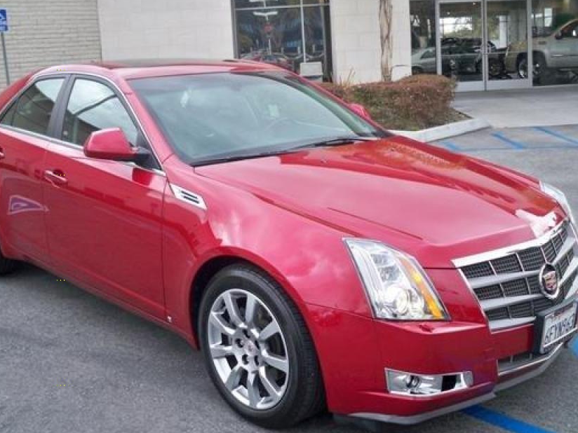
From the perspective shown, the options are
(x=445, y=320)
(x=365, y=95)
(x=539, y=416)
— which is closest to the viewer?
(x=445, y=320)

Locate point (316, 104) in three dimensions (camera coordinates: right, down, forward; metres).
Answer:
(0.18, -0.72, 5.00)

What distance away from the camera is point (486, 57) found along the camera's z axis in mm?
21312

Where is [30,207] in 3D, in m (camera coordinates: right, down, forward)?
(-1.66, -0.06, 5.00)

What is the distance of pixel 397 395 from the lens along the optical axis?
3.11 meters

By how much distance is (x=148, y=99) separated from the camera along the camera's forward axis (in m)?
4.36

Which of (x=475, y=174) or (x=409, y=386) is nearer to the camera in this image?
(x=409, y=386)

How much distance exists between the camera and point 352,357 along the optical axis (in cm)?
315

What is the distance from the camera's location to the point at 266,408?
11.5ft

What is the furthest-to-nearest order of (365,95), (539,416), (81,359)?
(365,95) > (81,359) > (539,416)

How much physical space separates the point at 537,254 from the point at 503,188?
0.59 metres

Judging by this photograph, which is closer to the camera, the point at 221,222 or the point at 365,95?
the point at 221,222

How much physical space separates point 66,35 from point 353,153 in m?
15.4

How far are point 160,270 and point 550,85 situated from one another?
19487 mm

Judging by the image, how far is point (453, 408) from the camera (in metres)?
3.20

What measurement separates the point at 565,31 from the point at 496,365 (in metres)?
19.9

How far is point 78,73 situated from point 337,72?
550 inches

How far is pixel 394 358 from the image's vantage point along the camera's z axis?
3072 mm

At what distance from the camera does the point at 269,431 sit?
355 centimetres

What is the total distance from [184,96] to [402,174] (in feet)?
4.58

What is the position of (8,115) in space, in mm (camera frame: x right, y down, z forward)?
(-2007, -724, 5557)

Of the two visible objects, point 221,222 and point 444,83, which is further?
point 444,83

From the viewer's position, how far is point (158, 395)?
3957mm
